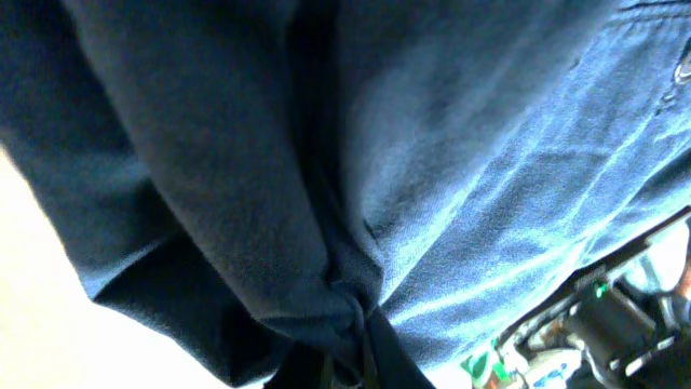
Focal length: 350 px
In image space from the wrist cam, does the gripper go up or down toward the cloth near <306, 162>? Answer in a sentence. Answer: Judging by the wrist camera, the tool tip reaches alignment with the cloth near <306, 162> by moving up.
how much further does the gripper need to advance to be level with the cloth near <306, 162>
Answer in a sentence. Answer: Looking down the gripper's axis, the fingertips are behind the cloth near <306, 162> by 1.1 centimetres.
